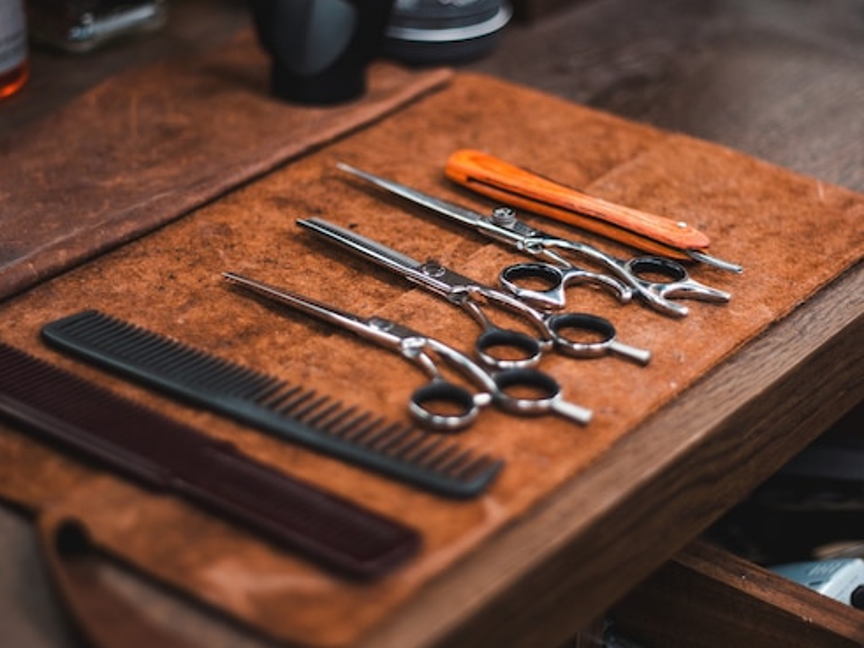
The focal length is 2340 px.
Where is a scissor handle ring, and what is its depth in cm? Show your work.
Location: (444, 400)
Endpoints: (410, 402), (477, 411)
Apparent size = sqrt((477 - 410)**2 + (411 - 402)**2) = 68 px
Actual size ~ 2.4 cm
Depth = focal length * actual size / apparent size = 2340 * 2.4 / 68 = 82.6 cm
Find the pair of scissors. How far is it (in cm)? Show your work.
Location: (560, 270)
Endpoints: (338, 164), (722, 301)
Apparent size = sqrt((722 - 338)**2 + (301 - 164)**2) = 408 px
Actual size ~ 15.8 cm
Depth = focal length * actual size / apparent size = 2340 * 15.8 / 408 = 90.6 cm
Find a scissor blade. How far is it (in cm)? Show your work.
Location: (314, 309)
Endpoints: (224, 273), (395, 340)
Apparent size = sqrt((395 - 224)**2 + (340 - 273)**2) = 184 px
Actual size ~ 6.8 cm
Depth = focal length * actual size / apparent size = 2340 * 6.8 / 184 = 86.5 cm
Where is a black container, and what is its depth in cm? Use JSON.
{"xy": [435, 6], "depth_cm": 112.4}
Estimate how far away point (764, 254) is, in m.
0.941
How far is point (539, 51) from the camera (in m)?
1.169
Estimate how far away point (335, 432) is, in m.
0.806
